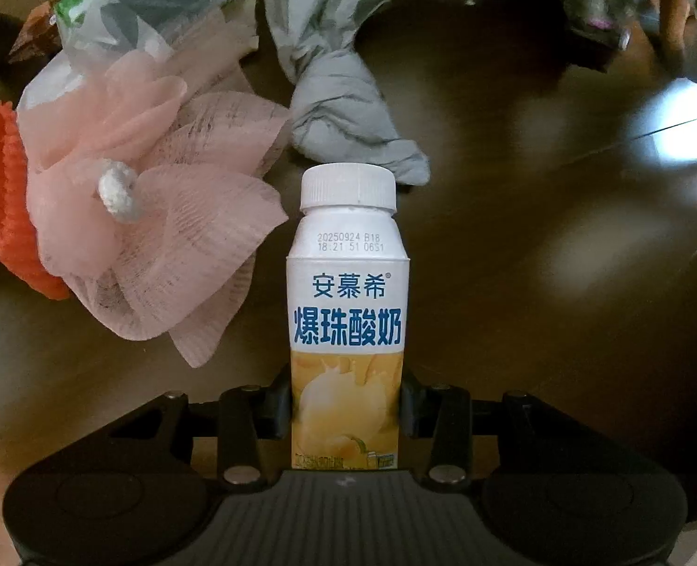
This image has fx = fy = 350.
(1) Can you tell if the point at (402, 334) is closer to the camera than the point at (418, 77)? Reply YES or NO.
Solution: YES
(2) Say whether the white yogurt bottle located at (347, 304) is located less than 8 inches from the camera that shot this. Reply YES or NO.
Solution: YES
(3) Which is the more faraway one, the point at (428, 476) or the point at (454, 358)?
Solution: the point at (454, 358)
(4) Distance of the point at (413, 102) from the lens? Roughly is fine. Don't use digits.
Solution: seven inches
